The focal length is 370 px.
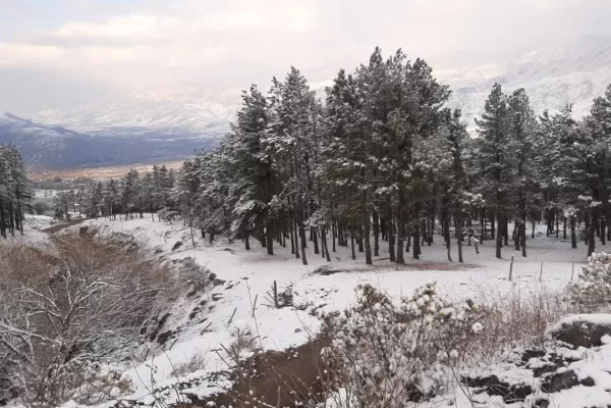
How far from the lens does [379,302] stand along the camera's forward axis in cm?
551

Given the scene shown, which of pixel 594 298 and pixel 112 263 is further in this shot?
pixel 112 263

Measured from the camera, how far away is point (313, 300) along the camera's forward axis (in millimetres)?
18906

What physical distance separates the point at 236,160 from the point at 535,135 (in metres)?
26.8

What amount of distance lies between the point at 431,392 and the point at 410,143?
2026cm

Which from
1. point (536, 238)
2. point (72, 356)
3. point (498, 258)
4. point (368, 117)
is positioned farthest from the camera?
point (536, 238)

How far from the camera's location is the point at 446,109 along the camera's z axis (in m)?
26.2

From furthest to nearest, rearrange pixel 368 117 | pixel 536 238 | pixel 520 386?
pixel 536 238 > pixel 368 117 > pixel 520 386

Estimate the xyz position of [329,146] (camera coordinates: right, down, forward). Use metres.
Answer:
(1.68, -4.03, 25.94)

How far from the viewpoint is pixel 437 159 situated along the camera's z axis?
2183 centimetres

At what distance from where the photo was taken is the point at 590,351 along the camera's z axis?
4664mm

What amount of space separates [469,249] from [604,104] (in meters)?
15.8

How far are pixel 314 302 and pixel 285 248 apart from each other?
18.3 m

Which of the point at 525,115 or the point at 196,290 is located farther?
the point at 525,115

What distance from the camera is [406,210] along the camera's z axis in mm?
26453

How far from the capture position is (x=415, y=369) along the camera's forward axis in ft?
15.5

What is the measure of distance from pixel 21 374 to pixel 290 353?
689cm

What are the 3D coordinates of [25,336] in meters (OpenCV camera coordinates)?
(-8.96, 4.23, 11.86)

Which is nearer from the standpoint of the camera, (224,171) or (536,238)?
(224,171)

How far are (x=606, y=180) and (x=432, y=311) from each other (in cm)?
2870

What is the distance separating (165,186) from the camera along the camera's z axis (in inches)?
3110

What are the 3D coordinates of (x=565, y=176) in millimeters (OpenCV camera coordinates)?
(19951, -2069, 28375)

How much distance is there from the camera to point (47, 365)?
916 centimetres
